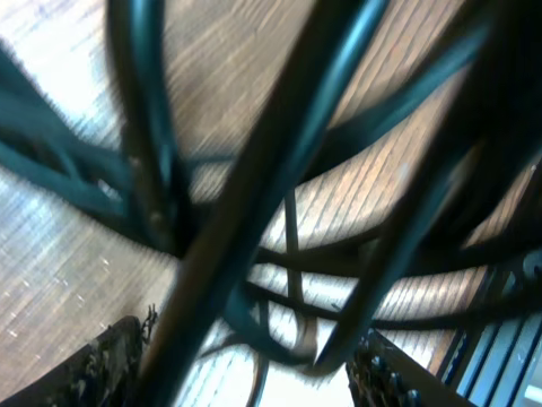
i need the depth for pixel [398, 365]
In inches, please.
Close to 2.7 in.
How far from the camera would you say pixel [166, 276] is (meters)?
Roughly 0.205 m.
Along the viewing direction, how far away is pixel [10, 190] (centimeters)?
Approximately 17.8 cm.
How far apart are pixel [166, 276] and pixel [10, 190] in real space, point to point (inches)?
They're about 3.6 in apart.
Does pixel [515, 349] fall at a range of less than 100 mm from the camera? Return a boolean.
false
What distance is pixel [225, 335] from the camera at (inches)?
8.5 in from the camera.
